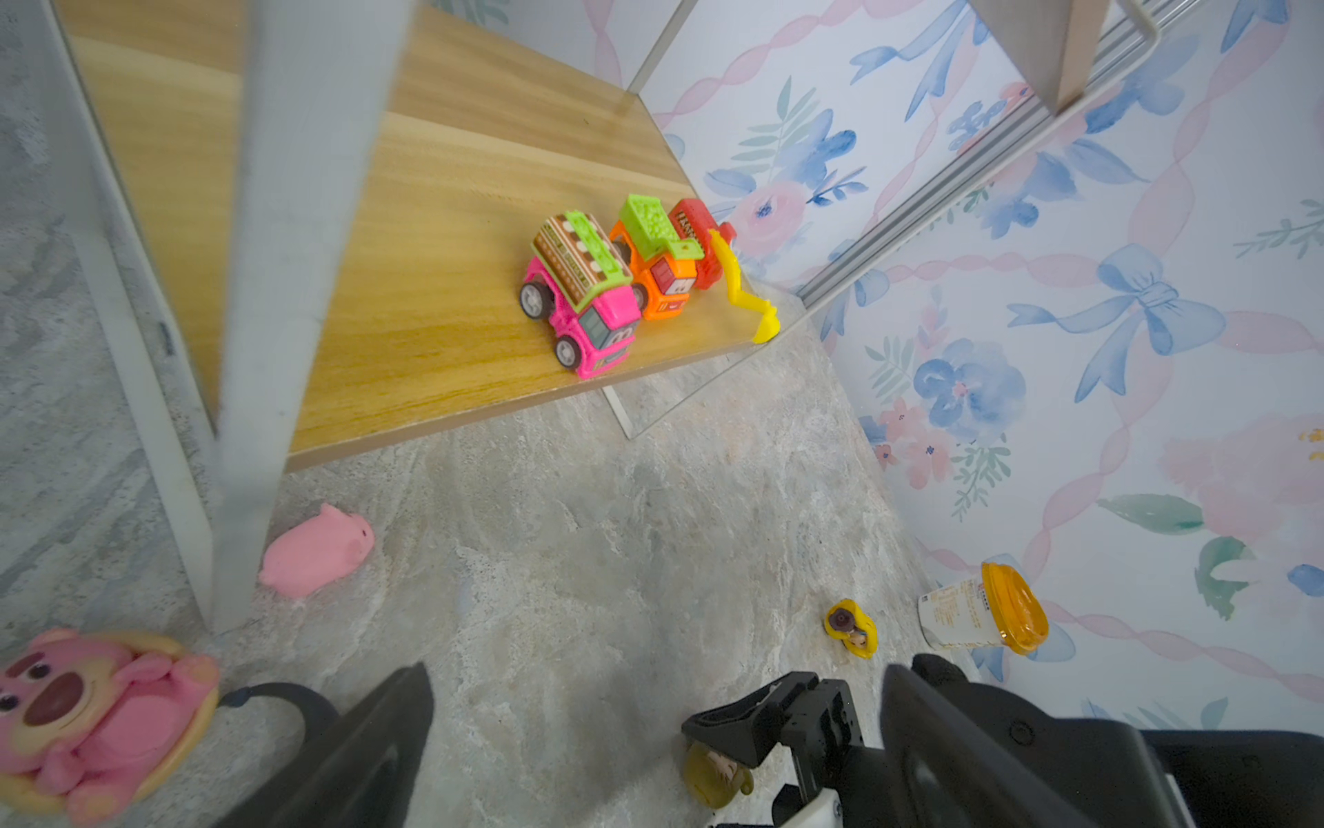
**Wider than 0.02 metres? I mean the pink pig at pixel column 314, row 548. Reply YES or NO.**
YES

**Between the pink pig at pixel column 314, row 548 and the pink car at pixel column 583, row 300, which is nearer the lens?**
the pink car

**The pink pig at pixel column 314, row 548 to the green-orange car at pixel column 654, row 259, how far?**
0.203 metres

**What's the depth to the green-orange car at pixel column 654, row 259?**
0.211 metres

